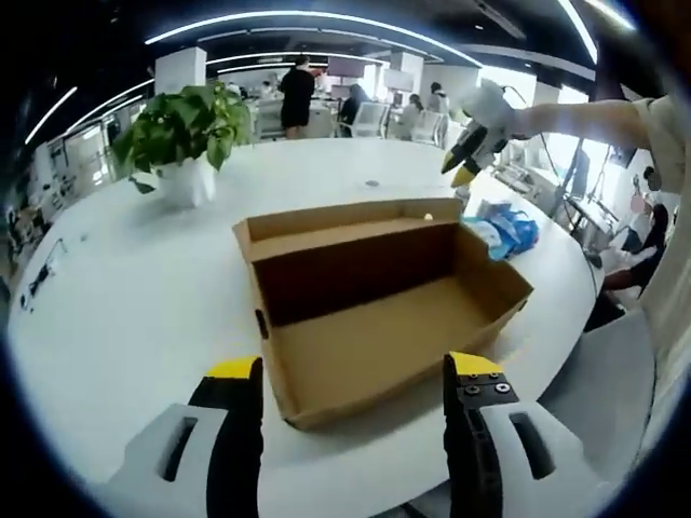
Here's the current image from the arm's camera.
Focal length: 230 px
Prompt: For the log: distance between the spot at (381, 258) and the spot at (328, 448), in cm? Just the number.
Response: 22.9

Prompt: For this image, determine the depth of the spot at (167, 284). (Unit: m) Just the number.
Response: 0.270

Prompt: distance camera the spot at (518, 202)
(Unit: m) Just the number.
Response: 0.702

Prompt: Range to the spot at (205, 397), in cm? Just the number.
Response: 6.2

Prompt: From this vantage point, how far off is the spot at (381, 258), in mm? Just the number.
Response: 289

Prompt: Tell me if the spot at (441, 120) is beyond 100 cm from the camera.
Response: yep

